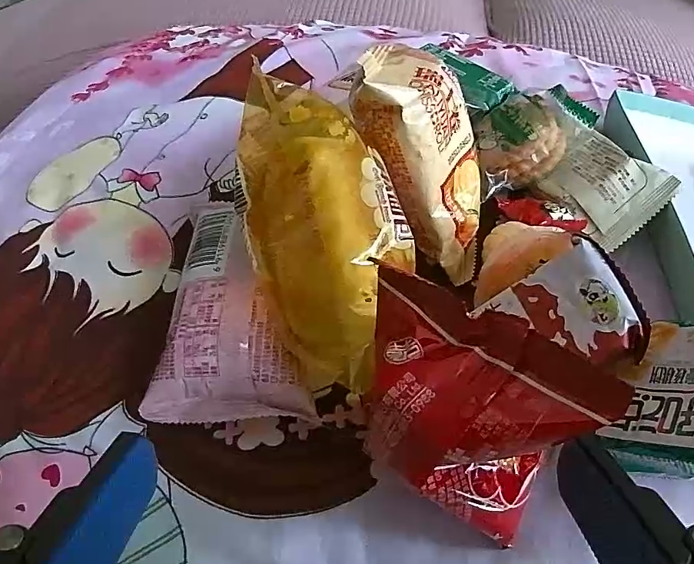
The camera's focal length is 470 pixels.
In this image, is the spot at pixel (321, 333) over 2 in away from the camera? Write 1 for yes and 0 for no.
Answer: 1
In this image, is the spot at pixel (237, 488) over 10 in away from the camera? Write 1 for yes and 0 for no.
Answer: 0
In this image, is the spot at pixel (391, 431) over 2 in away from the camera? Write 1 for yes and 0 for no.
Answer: 1
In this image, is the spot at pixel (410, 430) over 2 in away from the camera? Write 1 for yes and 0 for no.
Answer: 1
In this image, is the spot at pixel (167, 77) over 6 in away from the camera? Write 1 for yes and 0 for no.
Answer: 1
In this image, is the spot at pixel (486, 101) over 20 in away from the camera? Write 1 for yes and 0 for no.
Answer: 0
